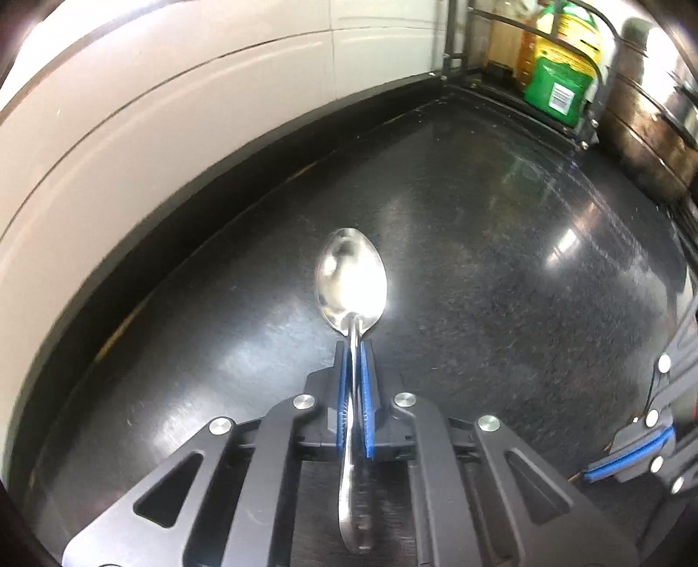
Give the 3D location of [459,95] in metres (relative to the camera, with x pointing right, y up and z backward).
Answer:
(0.152, 0.261, -0.283)

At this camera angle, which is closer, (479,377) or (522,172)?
(479,377)

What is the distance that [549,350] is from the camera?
0.398ft

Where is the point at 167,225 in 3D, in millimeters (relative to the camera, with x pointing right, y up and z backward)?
(-115, 37, -139)

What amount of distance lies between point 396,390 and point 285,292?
0.088 m

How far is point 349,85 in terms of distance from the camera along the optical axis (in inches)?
8.02

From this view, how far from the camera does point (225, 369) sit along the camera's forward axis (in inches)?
4.92

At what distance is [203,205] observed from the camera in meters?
0.154

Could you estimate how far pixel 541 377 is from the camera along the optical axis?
0.114 meters

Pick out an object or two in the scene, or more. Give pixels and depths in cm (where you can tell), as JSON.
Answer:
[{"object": "green-labelled bottle", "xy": [559, 83]}, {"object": "black counter", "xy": [502, 271], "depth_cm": 15.2}, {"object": "large silver spoon", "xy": [351, 286], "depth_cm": 13.7}, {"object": "steel pot", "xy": [655, 122]}, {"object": "white tiled wall", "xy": [131, 122]}]

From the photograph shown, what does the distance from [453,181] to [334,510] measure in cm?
23.5

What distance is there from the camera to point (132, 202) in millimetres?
120

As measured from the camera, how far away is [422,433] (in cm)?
6.2

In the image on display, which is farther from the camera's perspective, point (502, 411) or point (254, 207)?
point (254, 207)

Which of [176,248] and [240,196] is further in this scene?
[240,196]

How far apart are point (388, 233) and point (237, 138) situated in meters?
0.127

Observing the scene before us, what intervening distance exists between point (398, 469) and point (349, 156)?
23.2cm

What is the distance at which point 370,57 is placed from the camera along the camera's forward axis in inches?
7.69
